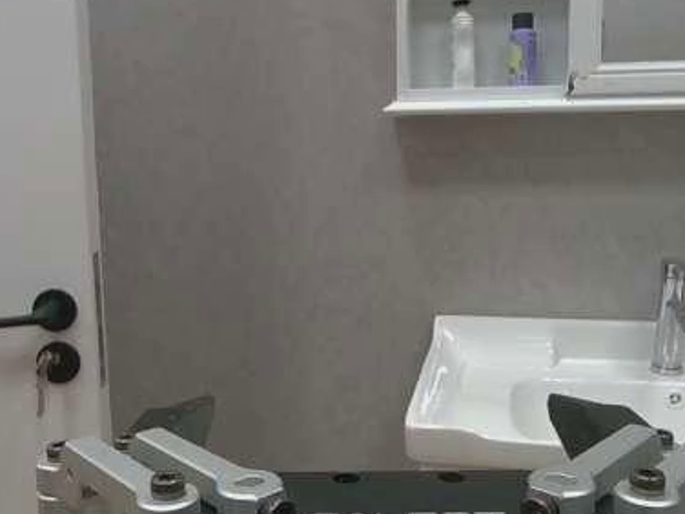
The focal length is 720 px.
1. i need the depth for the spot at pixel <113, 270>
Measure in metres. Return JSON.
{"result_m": 1.415}
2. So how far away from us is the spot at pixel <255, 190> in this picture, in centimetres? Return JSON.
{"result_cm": 133.3}
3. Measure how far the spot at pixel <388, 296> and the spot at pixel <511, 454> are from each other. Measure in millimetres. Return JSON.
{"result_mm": 493}
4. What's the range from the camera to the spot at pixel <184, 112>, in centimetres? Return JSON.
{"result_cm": 133.6}
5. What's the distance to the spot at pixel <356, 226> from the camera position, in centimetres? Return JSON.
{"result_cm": 130.6}
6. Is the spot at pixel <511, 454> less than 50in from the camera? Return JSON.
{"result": true}
